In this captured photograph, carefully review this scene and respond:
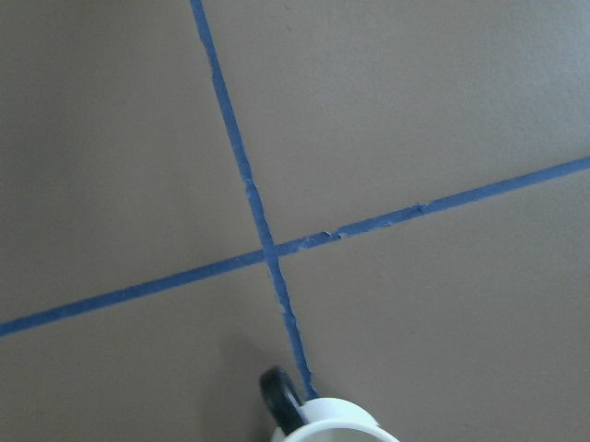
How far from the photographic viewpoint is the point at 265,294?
0.336 meters

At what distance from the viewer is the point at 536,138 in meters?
0.365

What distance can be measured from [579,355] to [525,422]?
6.7 cm

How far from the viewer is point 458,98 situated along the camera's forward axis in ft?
1.217

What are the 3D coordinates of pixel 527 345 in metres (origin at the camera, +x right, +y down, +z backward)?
(0.181, 0.095, -0.333)

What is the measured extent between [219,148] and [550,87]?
293mm

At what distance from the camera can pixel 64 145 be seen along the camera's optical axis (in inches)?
14.04

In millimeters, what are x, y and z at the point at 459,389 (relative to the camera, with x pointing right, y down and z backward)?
(125, 126, -326)

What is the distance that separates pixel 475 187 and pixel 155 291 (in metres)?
0.273

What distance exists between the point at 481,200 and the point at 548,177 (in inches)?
2.41

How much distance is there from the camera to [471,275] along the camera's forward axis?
342 mm

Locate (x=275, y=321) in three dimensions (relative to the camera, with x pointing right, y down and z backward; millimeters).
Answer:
(-16, 76, -332)

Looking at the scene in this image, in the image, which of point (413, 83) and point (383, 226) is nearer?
point (383, 226)

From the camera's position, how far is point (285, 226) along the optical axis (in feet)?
1.138

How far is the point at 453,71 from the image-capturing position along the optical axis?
1.232 feet

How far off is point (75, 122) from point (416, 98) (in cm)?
29.1

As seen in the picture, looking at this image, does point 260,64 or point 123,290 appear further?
point 260,64

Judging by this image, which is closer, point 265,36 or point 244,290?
point 244,290

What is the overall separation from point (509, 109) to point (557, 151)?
5.4cm

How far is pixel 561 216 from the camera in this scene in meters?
0.353

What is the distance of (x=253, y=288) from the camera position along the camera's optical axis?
1.106 ft
